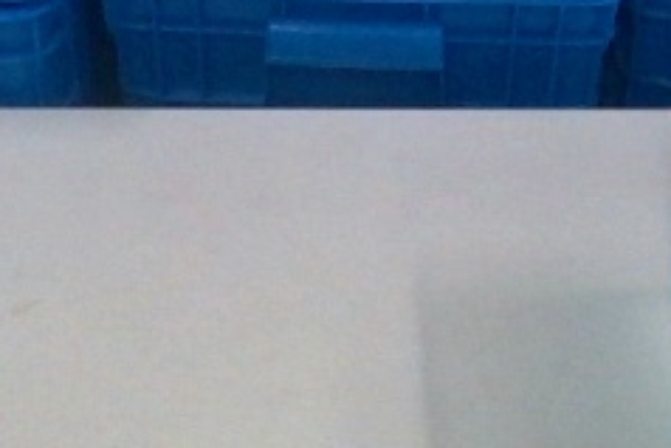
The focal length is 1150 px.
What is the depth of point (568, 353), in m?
0.468
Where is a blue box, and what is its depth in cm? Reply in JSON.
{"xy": [198, 46], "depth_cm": 68.2}
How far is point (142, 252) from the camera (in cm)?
52.9
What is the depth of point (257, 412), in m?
0.439
